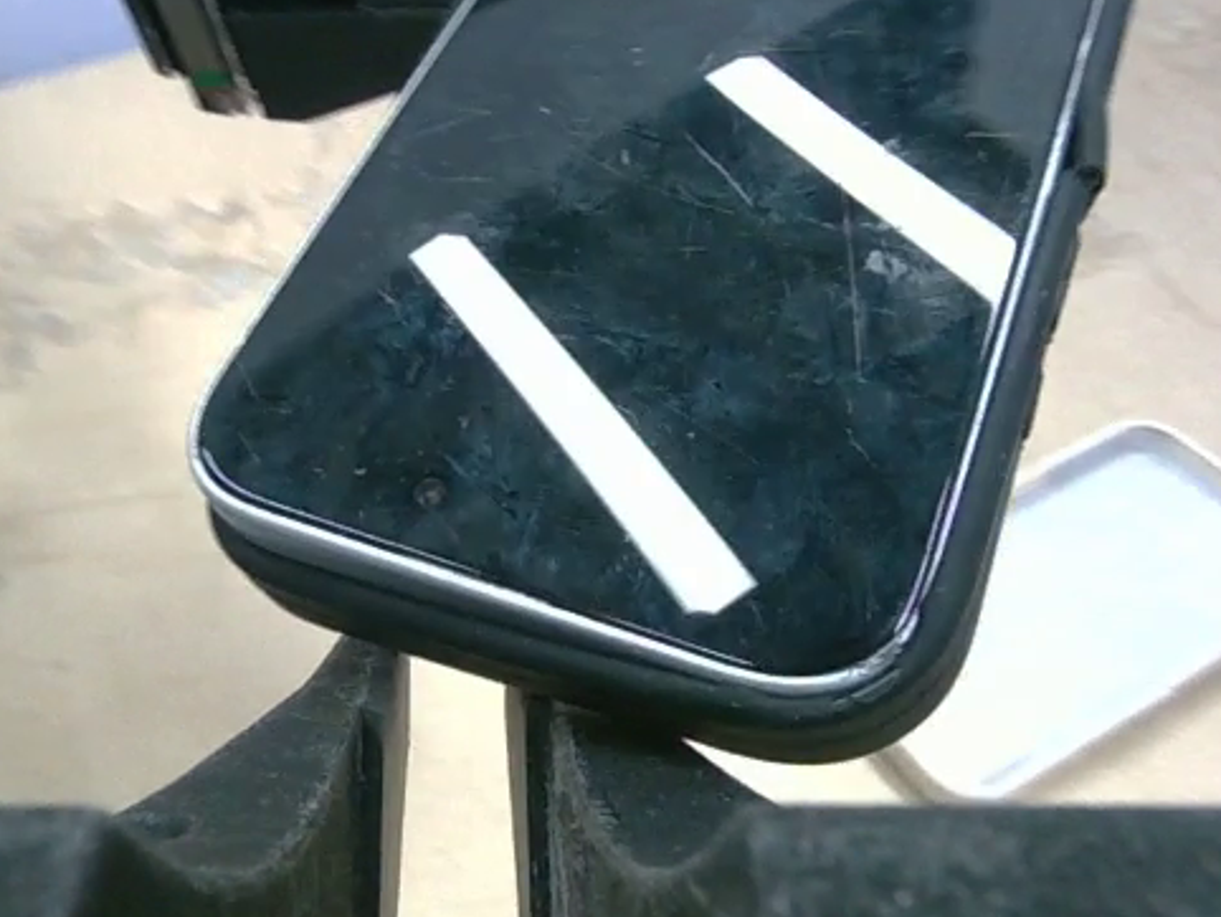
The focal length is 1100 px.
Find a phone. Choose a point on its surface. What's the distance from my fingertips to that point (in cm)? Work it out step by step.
Where the fingertips would meet: at (457, 617), depth ≈ 15.0 cm
Phone: at (616, 411), depth ≈ 9.9 cm
Forward = object depth - fingertip depth = 9.9 - 15.0 = -5.1 cm
Right of the fingertips ≈ 1.5 cm
Down from the fingertips ≈ -2.3 cm
Total distance = √(forward² + right² + down²) = √((-5.1)² + 1.5² + (-2.3)²) = 5.8 cm
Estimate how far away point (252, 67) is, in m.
0.18
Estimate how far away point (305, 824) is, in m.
0.08
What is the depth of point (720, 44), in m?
0.12
